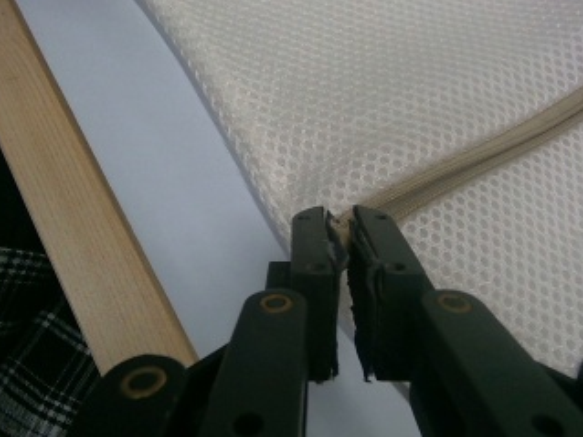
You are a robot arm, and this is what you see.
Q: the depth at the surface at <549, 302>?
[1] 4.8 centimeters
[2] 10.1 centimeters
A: [2]
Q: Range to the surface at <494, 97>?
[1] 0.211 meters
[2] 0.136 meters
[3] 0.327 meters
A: [2]
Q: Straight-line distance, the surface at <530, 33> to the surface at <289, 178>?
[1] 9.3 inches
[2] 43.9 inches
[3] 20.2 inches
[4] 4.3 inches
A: [4]
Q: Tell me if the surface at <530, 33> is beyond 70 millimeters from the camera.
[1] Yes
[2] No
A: [1]
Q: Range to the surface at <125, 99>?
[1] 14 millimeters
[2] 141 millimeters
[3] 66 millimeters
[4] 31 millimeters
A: [2]
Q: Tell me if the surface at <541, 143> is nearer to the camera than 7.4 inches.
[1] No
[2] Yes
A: [2]
